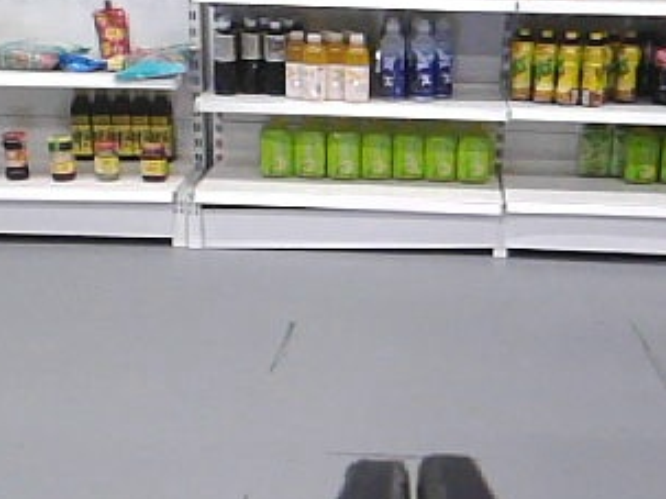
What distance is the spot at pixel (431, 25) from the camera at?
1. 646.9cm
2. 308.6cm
2.
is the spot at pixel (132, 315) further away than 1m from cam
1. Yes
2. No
1.
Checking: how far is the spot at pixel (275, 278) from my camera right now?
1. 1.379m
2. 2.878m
2.
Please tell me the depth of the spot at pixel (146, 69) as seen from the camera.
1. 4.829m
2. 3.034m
2.
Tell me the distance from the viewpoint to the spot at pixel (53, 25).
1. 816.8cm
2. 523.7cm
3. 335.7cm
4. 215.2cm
3.
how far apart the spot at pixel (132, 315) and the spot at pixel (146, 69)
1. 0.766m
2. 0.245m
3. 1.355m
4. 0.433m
1.
